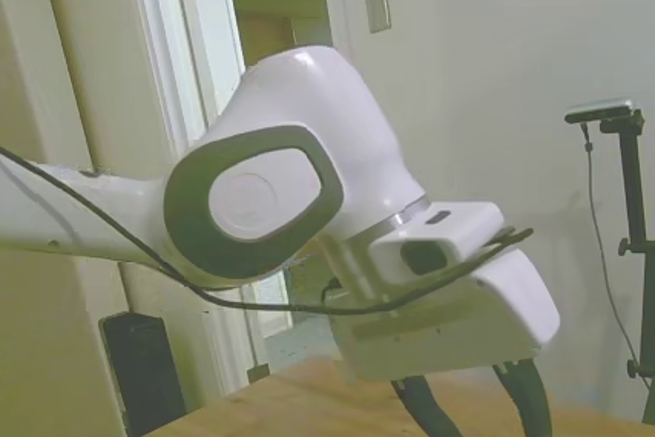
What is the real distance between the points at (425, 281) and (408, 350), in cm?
7.8
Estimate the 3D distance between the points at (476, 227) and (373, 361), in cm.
16.3
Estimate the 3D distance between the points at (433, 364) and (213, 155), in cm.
21.6
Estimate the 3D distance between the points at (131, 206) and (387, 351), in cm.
22.2
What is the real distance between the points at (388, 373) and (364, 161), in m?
0.180
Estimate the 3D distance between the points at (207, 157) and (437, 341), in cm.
20.2
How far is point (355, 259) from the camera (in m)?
0.416
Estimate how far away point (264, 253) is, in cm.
36.4
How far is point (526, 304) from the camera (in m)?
0.390
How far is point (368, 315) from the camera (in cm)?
47.5
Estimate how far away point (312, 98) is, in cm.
39.1
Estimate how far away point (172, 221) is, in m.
0.355
